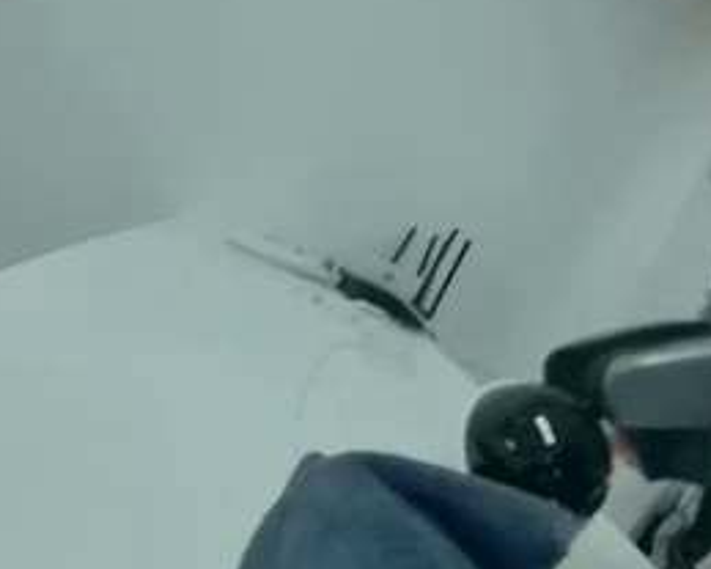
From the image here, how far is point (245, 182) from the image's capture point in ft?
3.142

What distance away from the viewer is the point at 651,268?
0.993 metres

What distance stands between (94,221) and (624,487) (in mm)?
1724

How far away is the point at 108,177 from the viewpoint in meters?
0.887

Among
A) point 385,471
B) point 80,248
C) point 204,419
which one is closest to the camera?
point 385,471

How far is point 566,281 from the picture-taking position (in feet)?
3.770

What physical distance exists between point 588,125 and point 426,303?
716 millimetres

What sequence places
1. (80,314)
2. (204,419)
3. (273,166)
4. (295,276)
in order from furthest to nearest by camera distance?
(273,166) → (295,276) → (80,314) → (204,419)

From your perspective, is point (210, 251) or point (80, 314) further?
point (210, 251)

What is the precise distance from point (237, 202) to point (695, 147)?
1200 mm

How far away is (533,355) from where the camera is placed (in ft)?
3.845

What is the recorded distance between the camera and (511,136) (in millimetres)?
1050

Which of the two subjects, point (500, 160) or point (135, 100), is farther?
point (500, 160)

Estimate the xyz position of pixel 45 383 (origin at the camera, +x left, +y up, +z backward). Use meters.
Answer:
(0.162, -0.039, -0.191)

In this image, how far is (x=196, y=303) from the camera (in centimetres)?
41.3

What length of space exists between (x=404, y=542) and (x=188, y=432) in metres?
0.155

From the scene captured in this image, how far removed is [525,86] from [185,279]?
0.960 meters

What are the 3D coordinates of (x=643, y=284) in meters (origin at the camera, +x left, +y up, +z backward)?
(-0.768, 0.048, -1.001)

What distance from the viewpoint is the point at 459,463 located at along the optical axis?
30.7 centimetres

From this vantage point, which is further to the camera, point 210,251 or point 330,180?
point 330,180

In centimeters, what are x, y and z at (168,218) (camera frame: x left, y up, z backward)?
(40.5, 15.9, -93.1)

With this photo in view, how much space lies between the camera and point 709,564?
2.940ft

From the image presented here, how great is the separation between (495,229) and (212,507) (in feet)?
3.447
